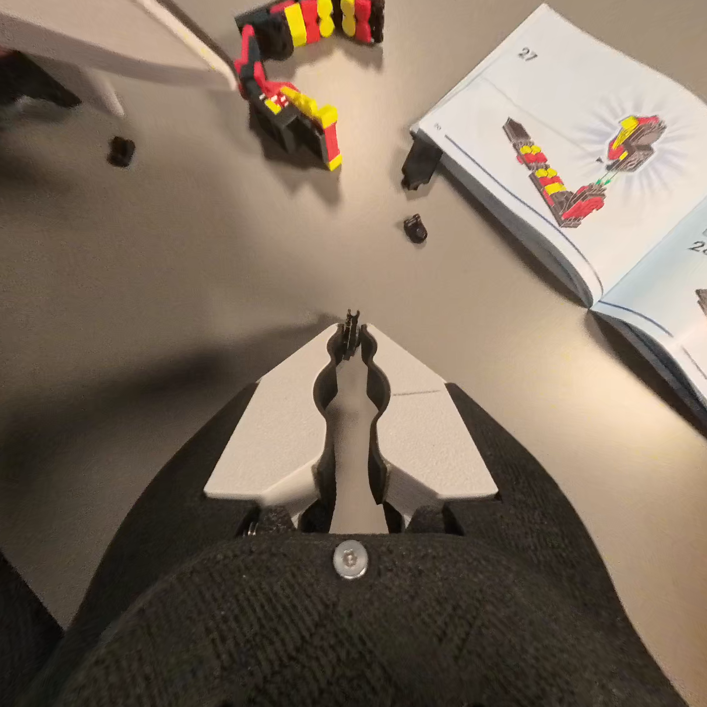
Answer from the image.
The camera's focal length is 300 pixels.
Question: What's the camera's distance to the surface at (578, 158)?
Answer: 14.7 cm, roughly.

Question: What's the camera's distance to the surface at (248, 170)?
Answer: 16.0 cm, roughly.

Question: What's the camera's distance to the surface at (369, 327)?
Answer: 12.8 cm, roughly.

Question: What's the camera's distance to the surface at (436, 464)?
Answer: 7.0 cm, roughly.

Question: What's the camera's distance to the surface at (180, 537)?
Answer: 5.7 cm, roughly.

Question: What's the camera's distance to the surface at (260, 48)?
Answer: 15.6 cm, roughly.

